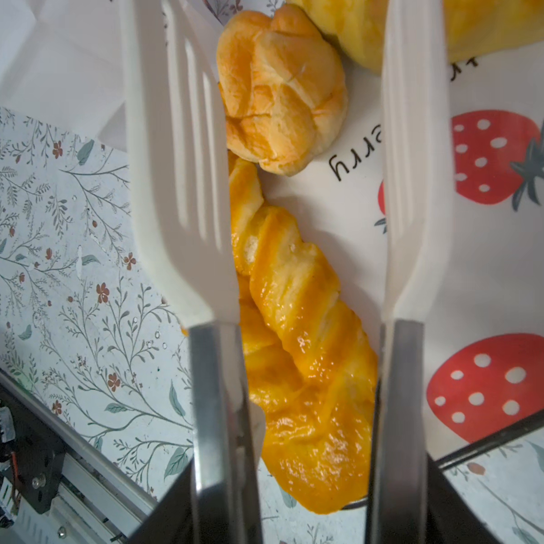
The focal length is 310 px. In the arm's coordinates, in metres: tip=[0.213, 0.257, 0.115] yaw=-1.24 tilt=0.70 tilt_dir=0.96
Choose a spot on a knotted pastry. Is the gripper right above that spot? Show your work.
Knotted pastry: at (280, 66)
Going straight down, the gripper lands at: (365, 382)
Offset right in the image ≈ -0.037 m
Offset up in the image ≈ 0.152 m
Image right, in the arm's axes = (cos(yaw), sin(yaw)) = (cos(-1.24), sin(-1.24)) = (0.325, -0.946)
Image up, in the arm's axes = (-sin(yaw), cos(yaw)) = (0.946, 0.325)
Move = offset right * image right + offset up * image up = -0.037 * (0.325, -0.946) + 0.152 * (0.946, 0.325) = (0.132, 0.084) m
Goal = tip + move = (0.213, 0.257) + (0.132, 0.084) = (0.345, 0.341) m
Distance to move = sqrt(0.132^2 + 0.084^2) = 0.156 m
Lined up (within 0.02 m)? 0.156 >= 0.02, so no
